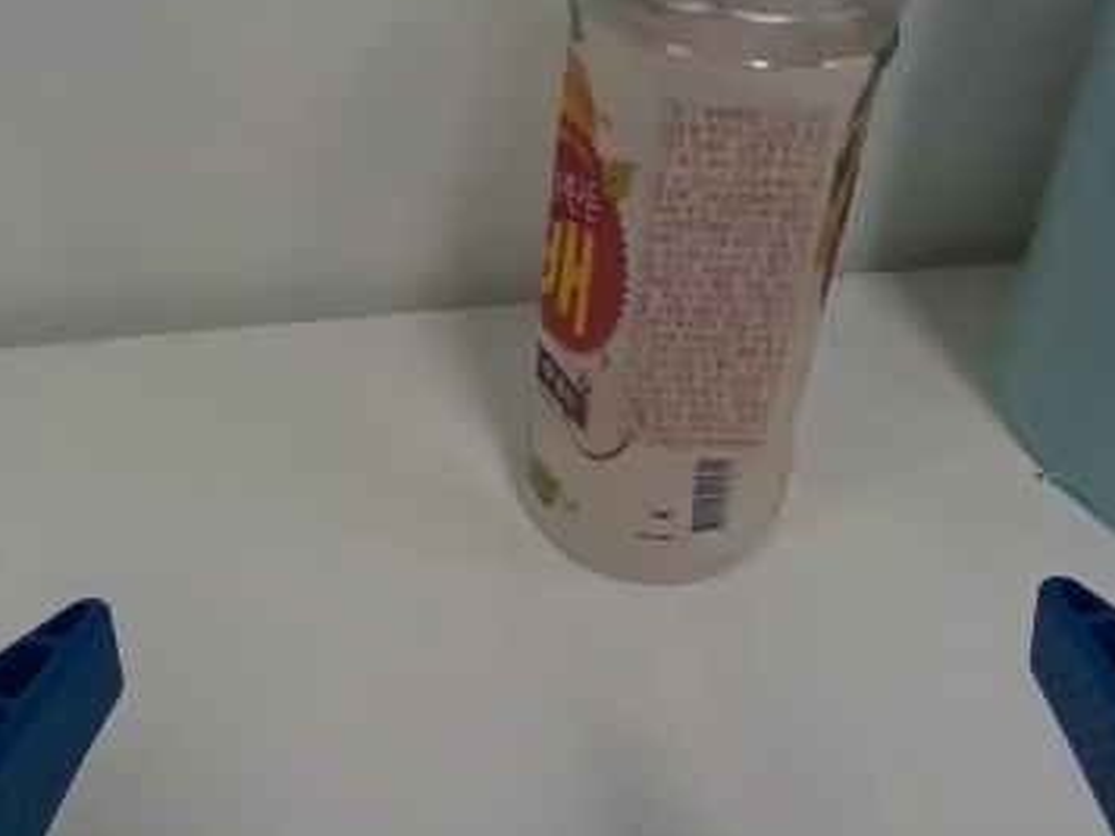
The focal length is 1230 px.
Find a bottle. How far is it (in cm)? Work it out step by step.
Location: (703, 120)
Endpoints: (564, 67), (865, 143)
Size in the image = √((865 − 564)² + (143 − 67)²) = 310 px
Physical size ≈ 6.3 cm
Depth = focal length × physical size / size in the image = 1230 × 6.3 / 310 = 25.0 cm
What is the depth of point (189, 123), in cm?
34.1
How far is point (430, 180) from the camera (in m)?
0.369
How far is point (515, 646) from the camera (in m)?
0.281
